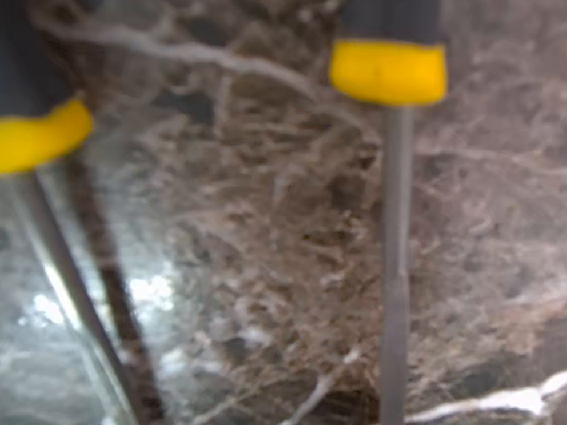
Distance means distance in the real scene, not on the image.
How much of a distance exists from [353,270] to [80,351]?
0.158 feet

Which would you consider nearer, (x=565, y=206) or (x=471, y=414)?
(x=565, y=206)

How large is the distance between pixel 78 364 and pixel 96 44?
0.050m

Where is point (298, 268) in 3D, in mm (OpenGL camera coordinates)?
(3, -9, -67)

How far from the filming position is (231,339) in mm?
73

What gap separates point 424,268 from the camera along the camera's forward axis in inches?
2.60

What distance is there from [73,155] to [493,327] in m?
0.077

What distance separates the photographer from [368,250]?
0.065m

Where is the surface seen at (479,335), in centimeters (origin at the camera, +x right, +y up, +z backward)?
(4.1, -2.4, -7.2)

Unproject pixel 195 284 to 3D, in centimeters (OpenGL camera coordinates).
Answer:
(-1.4, -1.1, -6.8)

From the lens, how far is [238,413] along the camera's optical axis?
0.265ft

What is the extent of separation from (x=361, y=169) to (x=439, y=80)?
0.017 metres

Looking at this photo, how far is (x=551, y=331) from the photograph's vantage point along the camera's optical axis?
0.071 meters

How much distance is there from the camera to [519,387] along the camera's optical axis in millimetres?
78

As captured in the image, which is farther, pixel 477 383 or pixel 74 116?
pixel 477 383

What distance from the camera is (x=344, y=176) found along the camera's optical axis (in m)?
0.060

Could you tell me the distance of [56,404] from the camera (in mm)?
79

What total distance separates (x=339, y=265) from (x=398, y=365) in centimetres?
2.5

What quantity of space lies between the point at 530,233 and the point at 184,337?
66 millimetres

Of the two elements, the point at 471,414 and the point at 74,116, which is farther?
the point at 471,414

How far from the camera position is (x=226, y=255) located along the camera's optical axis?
66 millimetres
